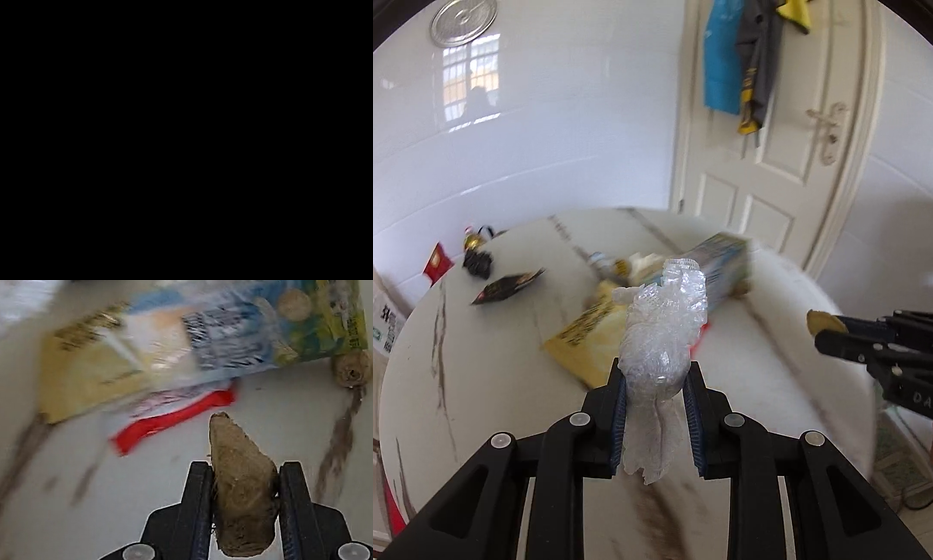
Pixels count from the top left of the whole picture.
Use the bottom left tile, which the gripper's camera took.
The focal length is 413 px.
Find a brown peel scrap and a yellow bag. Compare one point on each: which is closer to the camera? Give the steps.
Brown peel scrap: at (239, 478), depth ≈ 10.8 cm
Yellow bag: at (86, 371), depth ≈ 23.6 cm
Depths: 10.8 < 23.6
Closer: brown peel scrap
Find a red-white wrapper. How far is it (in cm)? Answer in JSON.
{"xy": [172, 414], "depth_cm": 20.8}
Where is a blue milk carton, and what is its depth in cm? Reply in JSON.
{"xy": [266, 324], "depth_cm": 18.5}
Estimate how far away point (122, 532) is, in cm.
16.6
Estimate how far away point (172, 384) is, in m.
0.207
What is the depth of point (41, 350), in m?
0.266
